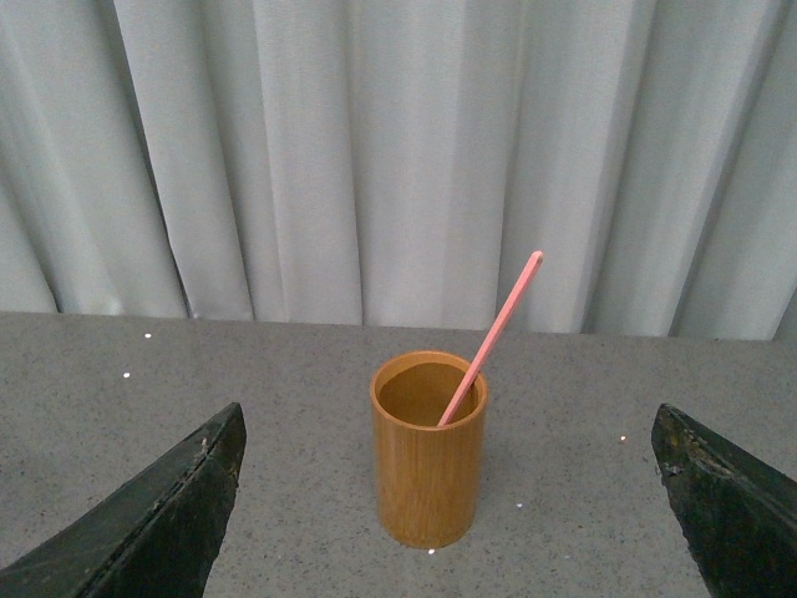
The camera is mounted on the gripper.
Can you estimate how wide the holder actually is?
Just about 74 millimetres.
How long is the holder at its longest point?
It comes to about 149 millimetres.
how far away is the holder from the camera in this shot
It's about 322 millimetres away.
